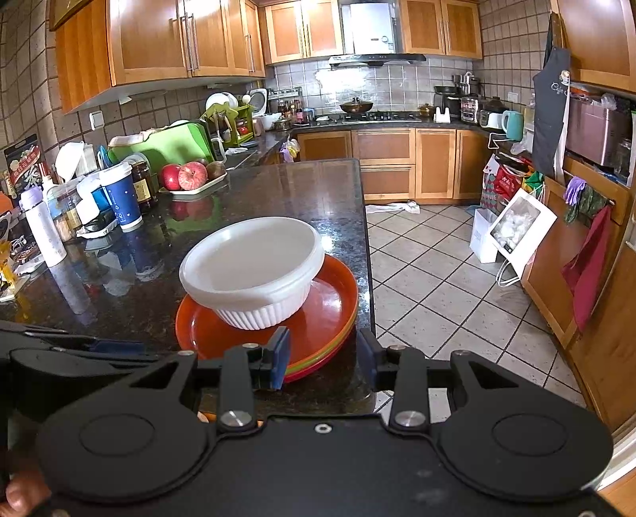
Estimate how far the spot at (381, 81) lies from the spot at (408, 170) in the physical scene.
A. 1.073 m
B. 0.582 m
A.
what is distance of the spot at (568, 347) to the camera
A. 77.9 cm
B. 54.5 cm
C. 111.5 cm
C.
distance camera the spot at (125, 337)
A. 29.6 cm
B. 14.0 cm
A.
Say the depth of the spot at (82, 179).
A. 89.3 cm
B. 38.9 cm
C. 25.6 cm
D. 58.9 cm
D.
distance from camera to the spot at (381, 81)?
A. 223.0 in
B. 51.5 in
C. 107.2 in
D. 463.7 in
C.
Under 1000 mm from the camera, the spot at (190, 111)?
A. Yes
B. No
B.
